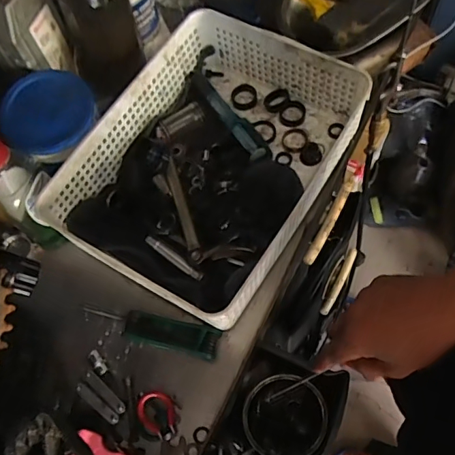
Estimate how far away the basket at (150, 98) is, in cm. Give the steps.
Edge pixels: (279, 35), (124, 277)
Physical size ~ 33.5 cm
Apparent size = sqrt((279 - 124)**2 + (277 - 35)**2) = 287 px
Focal length ~ 460 px
Depth = focal length * physical size / apparent size = 460 * 33.5 / 287 = 53.7 cm
